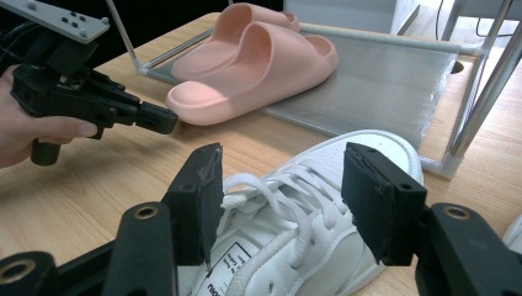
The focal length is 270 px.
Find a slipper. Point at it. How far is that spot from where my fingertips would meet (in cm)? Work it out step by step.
Where the fingertips would meet: pixel (281, 167), depth ≈ 11.2 cm
Slipper: pixel (285, 61), depth ≈ 32.5 cm
Ahead = object depth − fingertip depth = 32.5 − 11.2 = 21.3 cm
Right of the fingertips ≈ 2.2 cm
Down from the fingertips ≈ -11.4 cm
Distance = √(ahead² + right² + down²) = √(21.3² + 2.2² + (-11.4)²) = 24.3 cm
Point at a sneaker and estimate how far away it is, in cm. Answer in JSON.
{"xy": [291, 249], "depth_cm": 11.4}
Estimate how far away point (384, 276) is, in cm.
18.9
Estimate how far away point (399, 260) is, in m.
0.07
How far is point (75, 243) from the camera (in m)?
0.24
